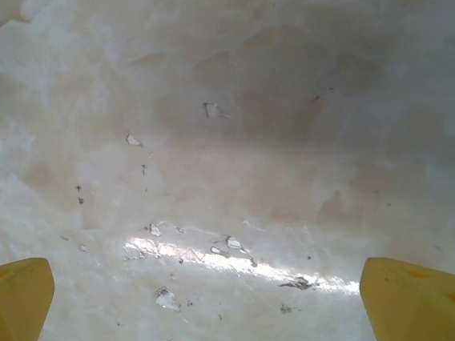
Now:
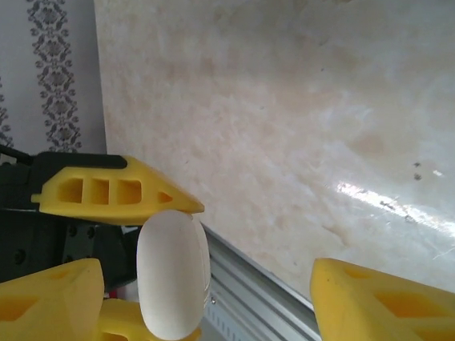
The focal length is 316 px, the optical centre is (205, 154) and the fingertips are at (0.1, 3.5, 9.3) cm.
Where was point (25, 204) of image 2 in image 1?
out of view
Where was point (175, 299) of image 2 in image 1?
out of view
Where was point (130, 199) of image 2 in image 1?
out of view
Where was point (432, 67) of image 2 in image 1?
[72, 90]
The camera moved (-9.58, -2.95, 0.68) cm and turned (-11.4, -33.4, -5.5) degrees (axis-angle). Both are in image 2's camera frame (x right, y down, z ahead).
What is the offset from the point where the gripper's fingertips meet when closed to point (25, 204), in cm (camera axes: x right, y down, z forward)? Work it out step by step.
Match in image 1: out of view, so can't triangulate
Depth ≈ 12.9 cm
Right of the camera = (x - centre x) · depth / focal length = (25 - 205) · 12.9 / 316 = -7.3 cm
Down from the camera = (y - centre y) · depth / focal length = (204 - 154) · 12.9 / 316 = 2.0 cm
From the fingertips = (right, down, depth) - fingertips = (-7.3, 2.0, 12.9) - (0.1, 3.5, 9.3) = (-7.4, -1.5, 3.6) cm
Is that point where the fingertips would close? no
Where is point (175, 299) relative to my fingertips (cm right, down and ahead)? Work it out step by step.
Match in image 1: out of view, so can't triangulate
Depth ≈ 10.4 cm
Right of the camera = (x - centre x) · depth / focal length = (175 - 205) · 10.4 / 316 = -1.0 cm
Down from the camera = (y - centre y) · depth / focal length = (299 - 154) · 10.4 / 316 = 4.8 cm
From the fingertips = (right, down, depth) - fingertips = (-1.0, 4.8, 10.4) - (0.1, 3.5, 9.3) = (-1.1, 1.3, 1.1) cm
Is that point where the fingertips would close? maybe
